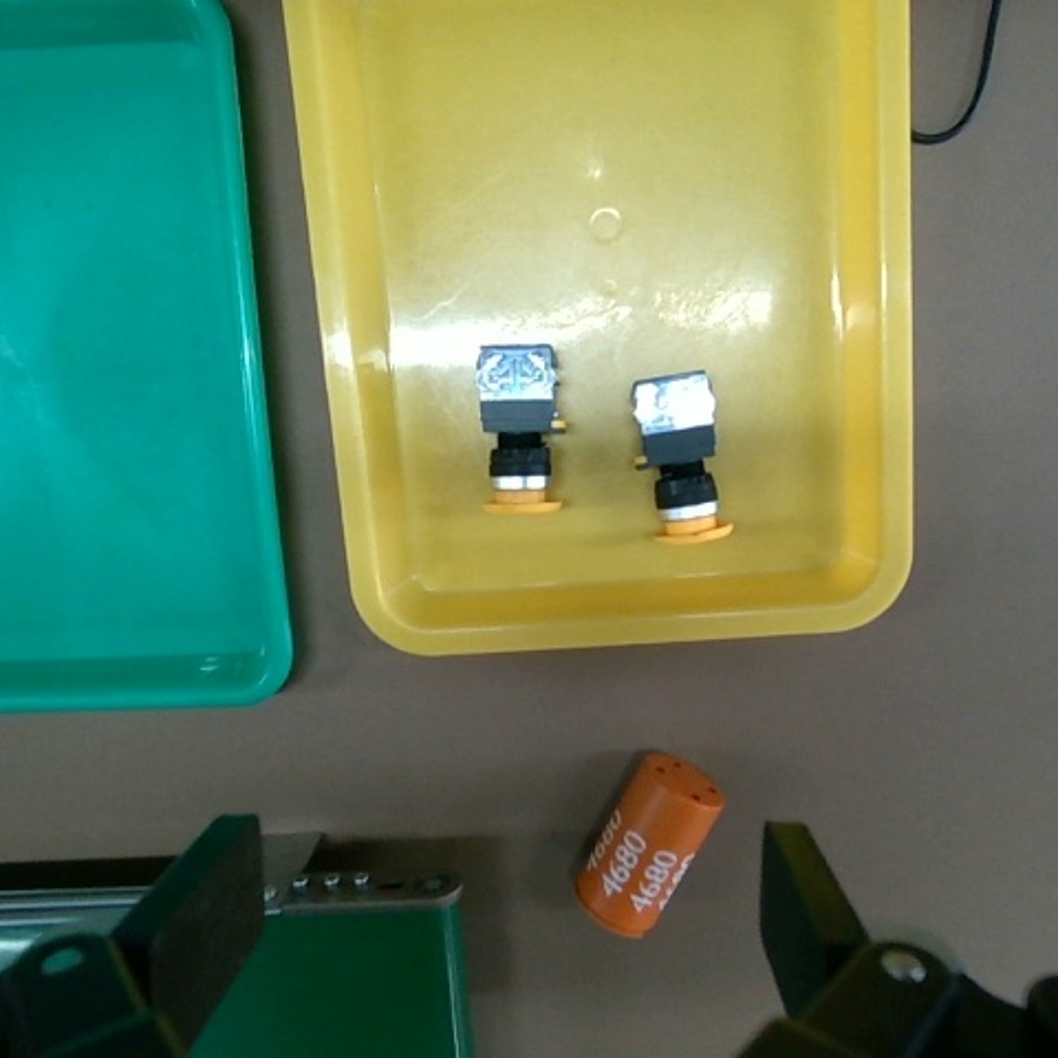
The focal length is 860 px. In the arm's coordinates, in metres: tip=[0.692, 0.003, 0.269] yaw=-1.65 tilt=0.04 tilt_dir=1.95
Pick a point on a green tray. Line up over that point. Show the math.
Green tray: pixel (73, 545)
Where the gripper would land: (569, 579)
Gap right in the image ≈ -0.253 m
Gap up in the image ≈ 0.019 m
Image right, in the arm's axes = (cos(yaw), sin(yaw)) = (cos(-1.65), sin(-1.65)) = (-0.079, -0.997)
Image up, in the arm's axes = (-sin(yaw), cos(yaw)) = (0.997, -0.079)
Move = gap right * image right + gap up * image up = -0.253 * (-0.079, -0.997) + 0.019 * (0.997, -0.079) = (0.039, 0.251) m
New position = tip + move = (0.692, 0.003) + (0.039, 0.251) = (0.731, 0.254) m
Length of the move = sqrt(0.039^2 + 0.251^2) = 0.254 m
Already lined up (within 0.02 m)? 0.254 >= 0.02, so no
